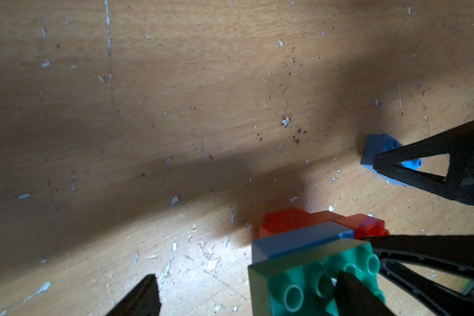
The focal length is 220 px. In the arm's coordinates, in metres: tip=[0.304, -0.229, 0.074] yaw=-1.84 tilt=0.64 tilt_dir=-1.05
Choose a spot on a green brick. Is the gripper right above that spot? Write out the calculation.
Green brick: at (291, 285)
Where the gripper would land: (243, 283)
Offset right in the picture ≈ 0.010 m
Offset up in the picture ≈ 0.007 m
Picture right, in the arm's axes = (cos(yaw), sin(yaw)) = (cos(-1.84), sin(-1.84)) = (-0.266, -0.964)
Picture up, in the arm's axes = (-sin(yaw), cos(yaw)) = (0.964, -0.266)
Move = offset right × picture right + offset up × picture up = 0.010 × (-0.266, -0.964) + 0.007 × (0.964, -0.266) = (0.004, -0.012) m
Goal = tip + move = (0.304, -0.229) + (0.004, -0.012) = (0.308, -0.241) m
Distance to move = √(0.004² + (-0.012)²) = 0.013 m
Lined up (within 0.02 m)? 0.013 < 0.02, so yes
